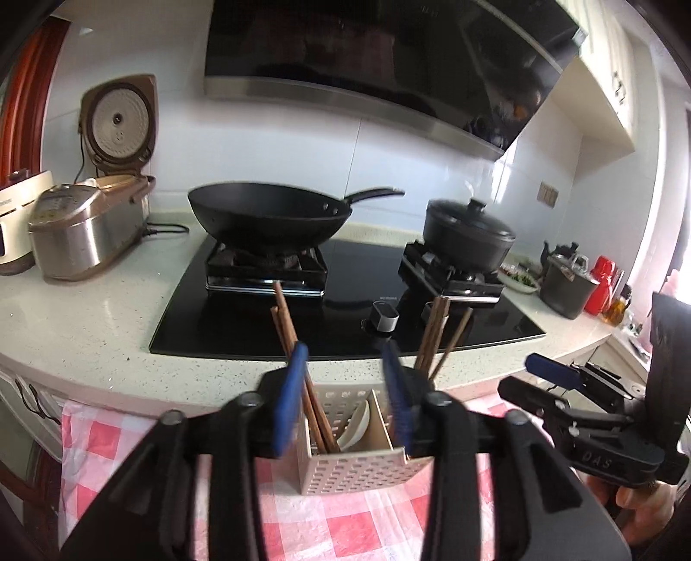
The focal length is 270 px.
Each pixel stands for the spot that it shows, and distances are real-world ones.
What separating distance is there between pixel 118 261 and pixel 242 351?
1.353 feet

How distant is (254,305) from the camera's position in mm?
414

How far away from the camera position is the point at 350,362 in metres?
0.352

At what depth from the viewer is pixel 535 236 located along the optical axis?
1.071 meters

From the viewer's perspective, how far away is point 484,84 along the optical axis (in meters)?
0.480

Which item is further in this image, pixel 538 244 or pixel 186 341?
pixel 538 244

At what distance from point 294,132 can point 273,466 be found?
0.759 metres

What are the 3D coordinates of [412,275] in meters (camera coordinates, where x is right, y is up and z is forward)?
(0.168, 0.021, 0.644)

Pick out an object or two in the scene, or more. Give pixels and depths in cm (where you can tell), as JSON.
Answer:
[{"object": "desk", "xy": [87, 311]}, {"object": "caddy", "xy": [359, 473], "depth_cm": 21.6}]

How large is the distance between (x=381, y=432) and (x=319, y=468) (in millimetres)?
69

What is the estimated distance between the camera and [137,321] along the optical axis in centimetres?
31.3

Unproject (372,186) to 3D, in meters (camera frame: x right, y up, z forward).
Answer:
(0.089, 0.305, 0.784)

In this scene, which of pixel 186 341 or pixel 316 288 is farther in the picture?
pixel 316 288

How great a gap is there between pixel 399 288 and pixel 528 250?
98.9cm

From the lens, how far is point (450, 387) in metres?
0.340

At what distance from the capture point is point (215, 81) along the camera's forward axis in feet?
1.434

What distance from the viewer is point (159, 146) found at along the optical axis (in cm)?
55.1
